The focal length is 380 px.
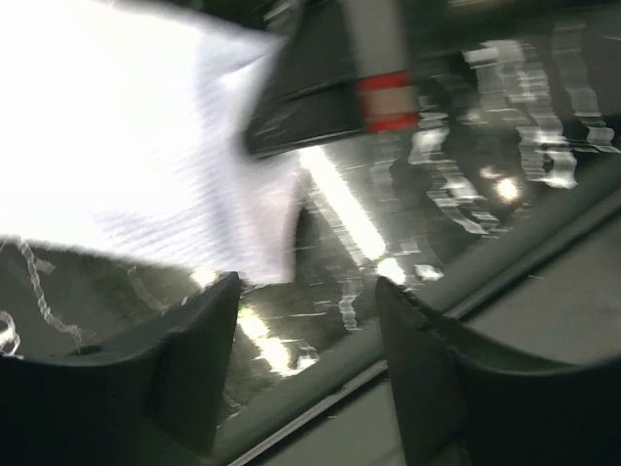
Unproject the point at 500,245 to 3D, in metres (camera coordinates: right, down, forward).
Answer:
(0.128, 0.008, 0.256)

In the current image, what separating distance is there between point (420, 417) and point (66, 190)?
8.21 inches

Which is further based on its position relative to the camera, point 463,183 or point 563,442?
point 463,183

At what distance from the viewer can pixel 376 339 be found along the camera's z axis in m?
0.260

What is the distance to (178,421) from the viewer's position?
80 millimetres

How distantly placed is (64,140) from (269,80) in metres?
0.117

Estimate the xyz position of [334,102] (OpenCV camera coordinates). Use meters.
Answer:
(0.010, -0.052, 0.153)

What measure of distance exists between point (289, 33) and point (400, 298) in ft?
0.393

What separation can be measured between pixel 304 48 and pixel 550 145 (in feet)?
0.603

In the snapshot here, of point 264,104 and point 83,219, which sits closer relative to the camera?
point 264,104

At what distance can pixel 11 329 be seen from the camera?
0.756 ft

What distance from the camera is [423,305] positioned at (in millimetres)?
110

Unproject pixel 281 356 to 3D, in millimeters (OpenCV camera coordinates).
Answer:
(-19, 83, 254)

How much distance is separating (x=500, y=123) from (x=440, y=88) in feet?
0.150

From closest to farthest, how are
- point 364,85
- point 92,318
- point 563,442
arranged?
point 563,442, point 364,85, point 92,318

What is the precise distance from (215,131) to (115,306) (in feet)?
0.412

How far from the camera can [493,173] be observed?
0.807ft

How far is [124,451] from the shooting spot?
0.063m

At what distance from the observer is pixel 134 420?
0.198ft

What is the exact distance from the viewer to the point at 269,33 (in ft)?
0.698

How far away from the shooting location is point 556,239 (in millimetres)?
260

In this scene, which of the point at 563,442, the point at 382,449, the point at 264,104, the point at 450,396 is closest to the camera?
the point at 563,442

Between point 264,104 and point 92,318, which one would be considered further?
point 92,318
